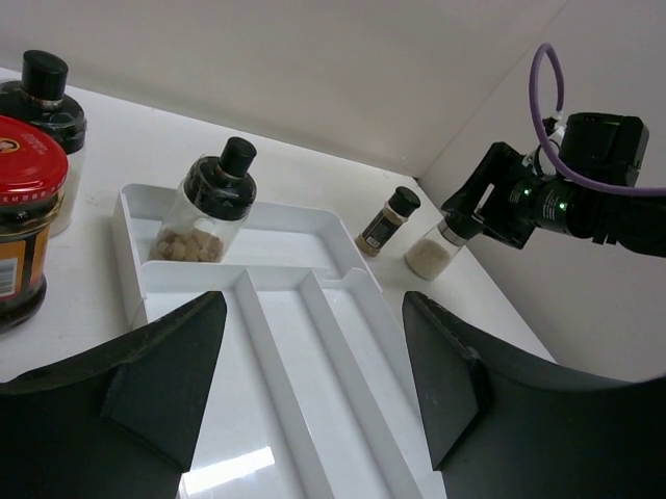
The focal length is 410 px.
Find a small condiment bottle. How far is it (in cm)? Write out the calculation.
Location: (396, 212)
Endpoints: (377, 213), (397, 229)
Size in pixels = √((397 - 377)² + (229 - 213)²) = 26 px
Actual size ≈ 3.5 cm
Distance = focal length · actual size / size in pixels = 410 · 3.5 / 26 = 55.2 cm
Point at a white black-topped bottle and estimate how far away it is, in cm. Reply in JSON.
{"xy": [37, 101], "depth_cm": 27.1}
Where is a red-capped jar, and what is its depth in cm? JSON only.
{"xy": [33, 161], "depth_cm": 21.5}
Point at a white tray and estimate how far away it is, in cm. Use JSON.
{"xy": [302, 382], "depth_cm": 37.4}
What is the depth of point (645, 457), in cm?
4.1
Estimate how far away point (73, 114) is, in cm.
29.2
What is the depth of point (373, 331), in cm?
47.4
